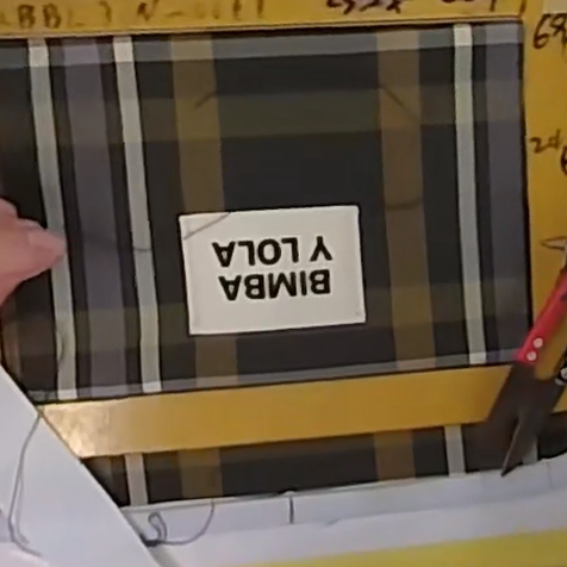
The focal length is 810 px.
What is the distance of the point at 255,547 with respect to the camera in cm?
29.7

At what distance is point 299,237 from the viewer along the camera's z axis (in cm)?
28.2

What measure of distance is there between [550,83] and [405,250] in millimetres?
77

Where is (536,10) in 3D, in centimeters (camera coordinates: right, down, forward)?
(8.7, -9.4, 26.7)

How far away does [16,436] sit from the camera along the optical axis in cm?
28.8

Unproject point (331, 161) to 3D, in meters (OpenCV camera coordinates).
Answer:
(0.017, -0.042, 0.279)

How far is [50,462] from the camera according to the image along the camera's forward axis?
0.29m

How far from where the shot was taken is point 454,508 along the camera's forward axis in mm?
290

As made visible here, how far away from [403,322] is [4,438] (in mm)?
139

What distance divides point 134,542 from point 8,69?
0.535 ft

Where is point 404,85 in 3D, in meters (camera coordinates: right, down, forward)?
(0.041, -0.068, 0.271)

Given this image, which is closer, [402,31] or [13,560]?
[402,31]

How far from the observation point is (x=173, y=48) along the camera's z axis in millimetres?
272

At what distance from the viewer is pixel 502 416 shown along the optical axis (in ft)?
0.93

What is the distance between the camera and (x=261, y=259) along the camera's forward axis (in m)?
0.28

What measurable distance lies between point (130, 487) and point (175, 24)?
15.9 centimetres

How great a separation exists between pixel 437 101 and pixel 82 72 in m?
0.12

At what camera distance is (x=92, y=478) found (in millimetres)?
291
